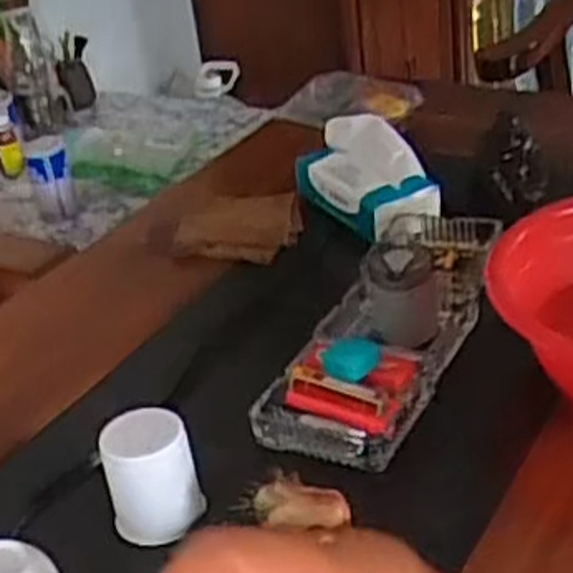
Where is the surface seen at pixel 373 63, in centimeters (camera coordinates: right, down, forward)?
(22.1, -56.5, 257.5)

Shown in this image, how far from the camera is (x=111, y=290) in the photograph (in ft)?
3.38

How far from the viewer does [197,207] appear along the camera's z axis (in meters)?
1.16

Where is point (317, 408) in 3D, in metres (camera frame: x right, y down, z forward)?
(0.024, 0.097, 0.805)

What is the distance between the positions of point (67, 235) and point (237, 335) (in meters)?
0.66

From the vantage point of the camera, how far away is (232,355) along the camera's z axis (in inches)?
39.06

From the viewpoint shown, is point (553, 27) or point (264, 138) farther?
point (553, 27)

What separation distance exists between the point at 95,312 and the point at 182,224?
16.4 centimetres

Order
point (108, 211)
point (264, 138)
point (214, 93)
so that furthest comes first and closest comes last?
point (214, 93) > point (108, 211) > point (264, 138)

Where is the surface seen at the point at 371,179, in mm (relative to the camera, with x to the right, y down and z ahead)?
(95, -119, 1129)

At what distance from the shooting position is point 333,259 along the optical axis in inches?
42.58

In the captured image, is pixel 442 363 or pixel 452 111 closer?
pixel 442 363

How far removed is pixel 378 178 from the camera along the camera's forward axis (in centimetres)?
114.3

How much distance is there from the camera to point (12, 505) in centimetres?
83.1

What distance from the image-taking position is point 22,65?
1.90m

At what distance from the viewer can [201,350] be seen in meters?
0.98

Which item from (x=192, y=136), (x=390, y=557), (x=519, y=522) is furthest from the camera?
(x=192, y=136)

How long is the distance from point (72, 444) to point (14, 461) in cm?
4.9

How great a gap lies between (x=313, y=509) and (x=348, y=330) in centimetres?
26.4

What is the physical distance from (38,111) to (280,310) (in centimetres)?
98.6

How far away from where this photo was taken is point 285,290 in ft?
3.43

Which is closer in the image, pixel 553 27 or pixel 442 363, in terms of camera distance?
pixel 442 363

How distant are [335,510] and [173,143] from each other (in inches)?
43.69
